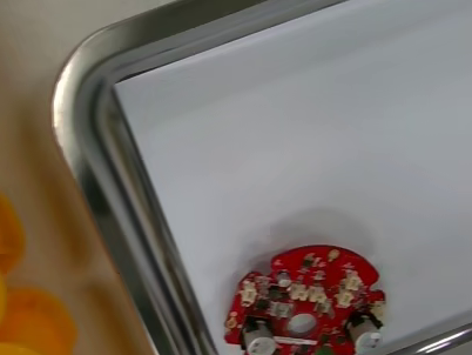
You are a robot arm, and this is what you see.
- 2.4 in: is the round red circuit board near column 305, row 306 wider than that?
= Yes.
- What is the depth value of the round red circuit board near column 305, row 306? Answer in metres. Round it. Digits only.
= 0.26
